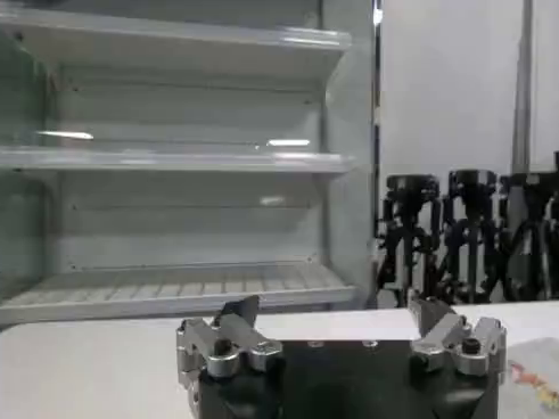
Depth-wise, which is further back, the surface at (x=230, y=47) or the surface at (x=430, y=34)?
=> The surface at (x=430, y=34), it's more distant.
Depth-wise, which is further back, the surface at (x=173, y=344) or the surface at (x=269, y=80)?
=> The surface at (x=269, y=80), it's more distant.
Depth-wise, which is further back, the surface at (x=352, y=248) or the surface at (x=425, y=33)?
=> The surface at (x=425, y=33), it's more distant.
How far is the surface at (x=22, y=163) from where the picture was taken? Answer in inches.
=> Estimated at 36.9 in.
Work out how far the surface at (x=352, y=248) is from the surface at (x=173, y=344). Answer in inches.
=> Roughly 25.8 in in a straight line.
